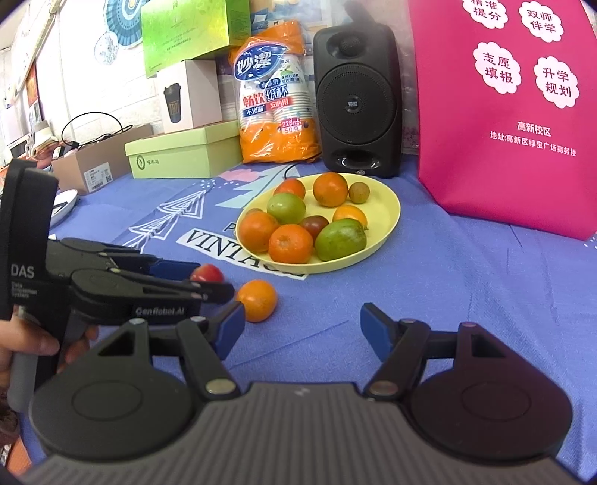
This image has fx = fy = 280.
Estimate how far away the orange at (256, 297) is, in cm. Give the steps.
Actual size ≈ 3.2 cm
Endpoints: (249, 281), (267, 318)
Apparent size = sqrt((267 - 249)^2 + (318 - 281)^2) = 41 px
Distance = focal length * actual size / apparent size = 280 * 3.2 / 41 = 21.9 cm
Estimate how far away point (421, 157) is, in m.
0.268
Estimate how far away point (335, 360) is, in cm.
17.2
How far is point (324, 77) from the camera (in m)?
0.352
